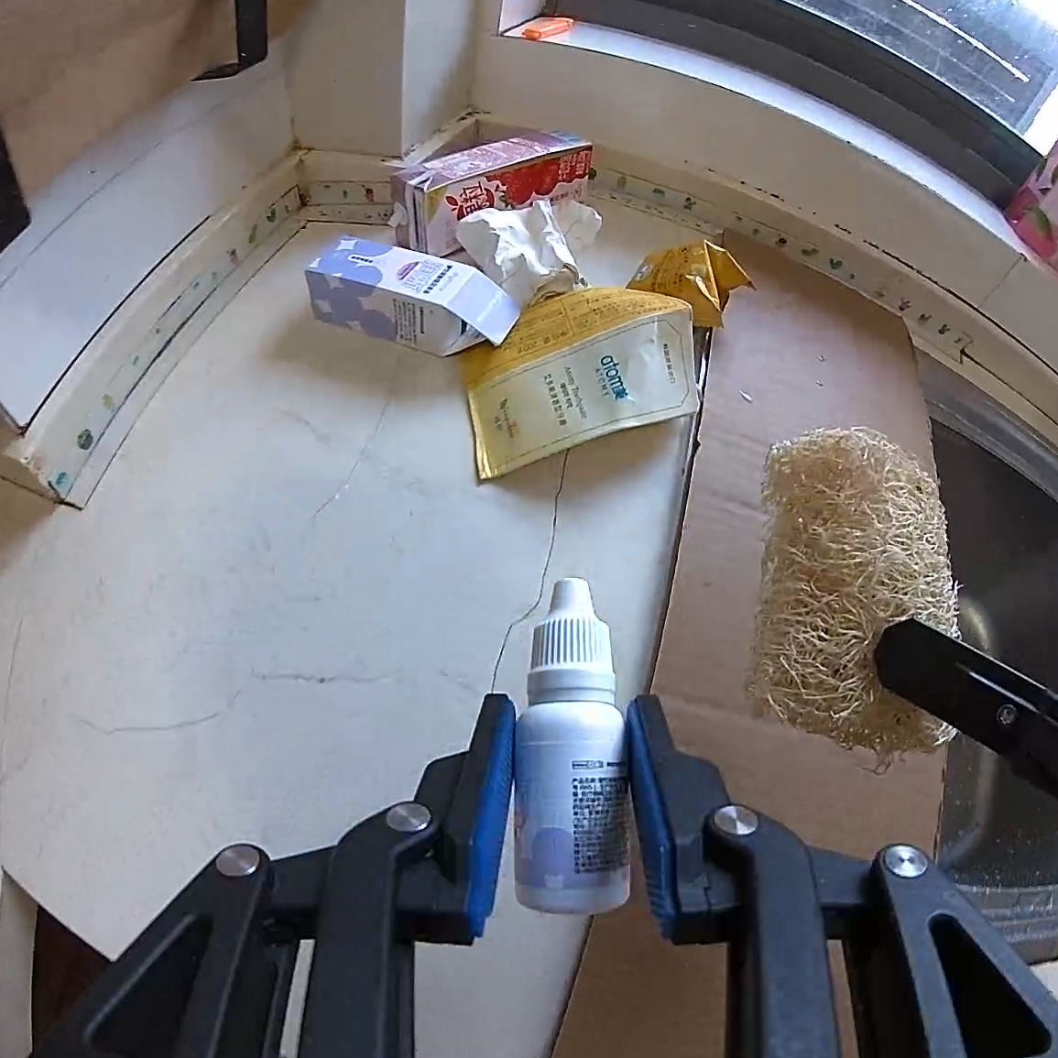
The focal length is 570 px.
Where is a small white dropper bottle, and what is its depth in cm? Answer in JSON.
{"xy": [572, 776], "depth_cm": 10.5}
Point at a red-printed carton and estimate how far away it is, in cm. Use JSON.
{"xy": [515, 185], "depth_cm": 28.7}
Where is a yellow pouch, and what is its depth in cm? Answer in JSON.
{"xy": [588, 391], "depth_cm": 24.1}
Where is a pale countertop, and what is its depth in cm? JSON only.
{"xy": [217, 611], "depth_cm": 20.5}
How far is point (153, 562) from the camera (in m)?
0.207
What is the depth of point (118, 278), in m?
0.197
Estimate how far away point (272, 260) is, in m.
0.284
